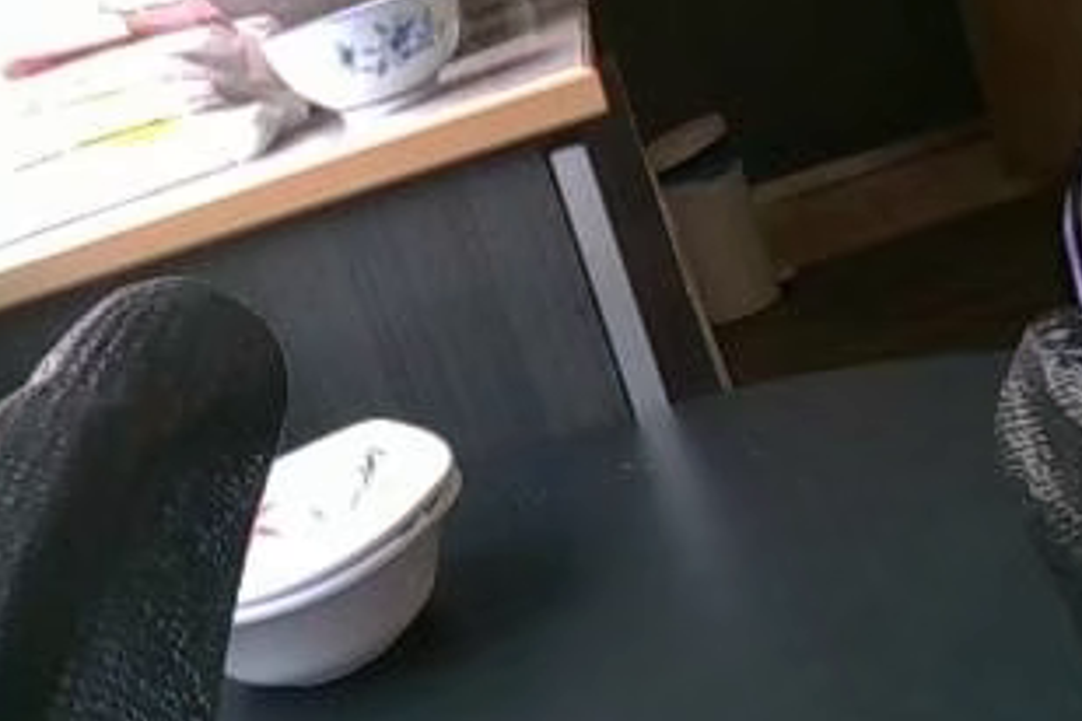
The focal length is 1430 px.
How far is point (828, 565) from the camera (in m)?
0.504
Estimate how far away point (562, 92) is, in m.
0.736
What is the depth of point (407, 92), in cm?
81.9
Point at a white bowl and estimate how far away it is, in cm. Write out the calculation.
Pixel: (362, 61)
Endpoints: (288, 86), (456, 27)
Size in the image = √((456 - 288)² + (86 - 27)²) = 178 px
True size ≈ 10.3 cm
Depth = focal length × true size / size in the image = 1430 × 10.3 / 178 = 82.7 cm
